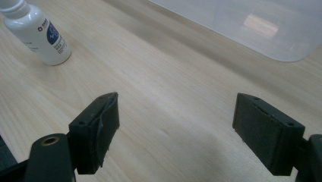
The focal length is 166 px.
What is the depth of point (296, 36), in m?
0.173
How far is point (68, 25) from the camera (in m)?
0.202
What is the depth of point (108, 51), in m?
0.178
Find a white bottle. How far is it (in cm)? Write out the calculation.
Location: (39, 32)
Edges: (22, 41), (47, 16)
Size in the image = sqrt((47 - 22)^2 + (41 - 16)^2) = 35 px
True size ≈ 3.1 cm
Distance = focal length * true size / size in the image = 166 * 3.1 / 35 = 14.7 cm
